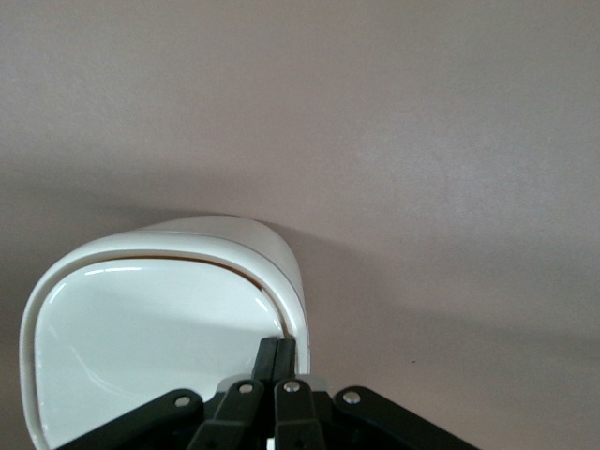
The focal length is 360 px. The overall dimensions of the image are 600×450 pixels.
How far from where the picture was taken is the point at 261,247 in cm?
21.4

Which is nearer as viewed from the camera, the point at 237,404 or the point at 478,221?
the point at 237,404

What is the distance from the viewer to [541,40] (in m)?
0.265

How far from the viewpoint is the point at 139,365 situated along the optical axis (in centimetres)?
16.7

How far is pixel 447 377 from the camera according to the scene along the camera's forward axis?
306 millimetres

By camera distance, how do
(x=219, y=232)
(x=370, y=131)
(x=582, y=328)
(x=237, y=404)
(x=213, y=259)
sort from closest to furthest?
(x=237, y=404) < (x=213, y=259) < (x=219, y=232) < (x=370, y=131) < (x=582, y=328)

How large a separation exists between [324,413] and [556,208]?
27.4 cm

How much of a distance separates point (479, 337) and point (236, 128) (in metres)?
0.260

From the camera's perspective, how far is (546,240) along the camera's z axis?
0.288 m

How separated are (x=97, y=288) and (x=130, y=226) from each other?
5.43 inches

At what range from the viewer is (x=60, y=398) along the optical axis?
169 mm

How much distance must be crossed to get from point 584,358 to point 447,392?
0.119 m

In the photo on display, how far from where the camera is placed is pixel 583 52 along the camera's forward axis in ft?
0.873

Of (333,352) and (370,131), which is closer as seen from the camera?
(370,131)

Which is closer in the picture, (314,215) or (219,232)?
(219,232)

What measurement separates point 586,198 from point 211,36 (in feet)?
1.032

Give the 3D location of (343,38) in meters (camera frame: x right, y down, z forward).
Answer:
(0.029, -0.137, 0.264)

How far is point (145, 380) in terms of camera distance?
0.554 feet

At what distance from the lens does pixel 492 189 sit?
28.1 cm

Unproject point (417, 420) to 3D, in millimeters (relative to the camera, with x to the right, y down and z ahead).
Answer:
(29, 51, 93)

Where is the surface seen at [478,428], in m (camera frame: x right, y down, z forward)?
(0.153, 0.178, 0.313)

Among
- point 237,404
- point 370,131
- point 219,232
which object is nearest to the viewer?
point 237,404

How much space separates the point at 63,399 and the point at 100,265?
0.071 meters
